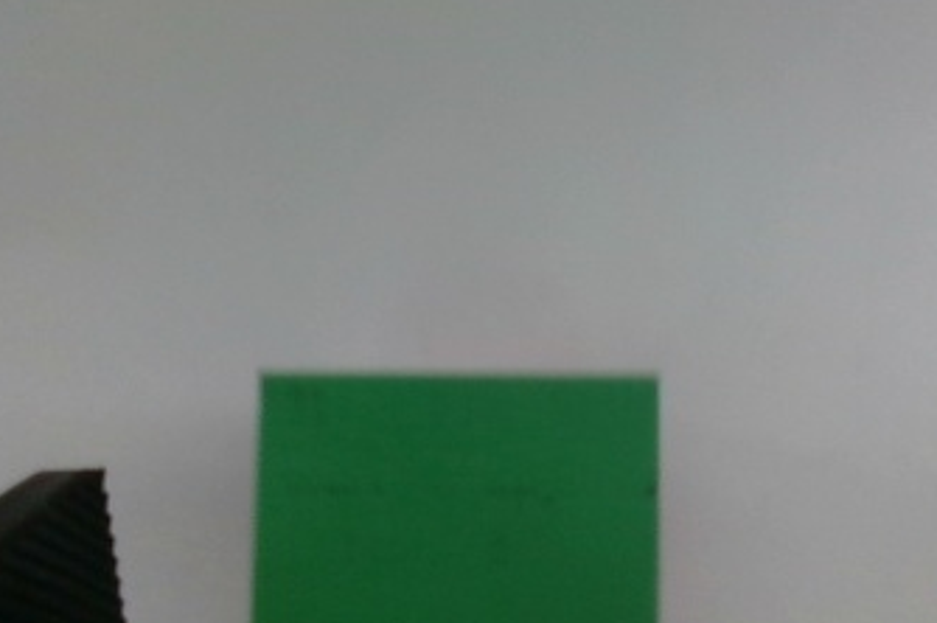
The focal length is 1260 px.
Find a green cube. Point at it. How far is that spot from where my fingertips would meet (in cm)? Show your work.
Where the fingertips would meet: at (578, 576), depth ≈ 11.9 cm
Green cube: at (453, 607), depth ≈ 15.1 cm
Forward = object depth − fingertip depth = 15.1 − 11.9 = 3.2 cm
Right of the fingertips ≈ -1.3 cm
Down from the fingertips ≈ 1.2 cm
Straight-line distance = √(forward² + right² + down²) = √(3.2² + (-1.3)² + 1.2²) = 3.7 cm
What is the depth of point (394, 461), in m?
0.154
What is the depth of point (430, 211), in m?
0.237
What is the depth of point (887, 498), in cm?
22.7
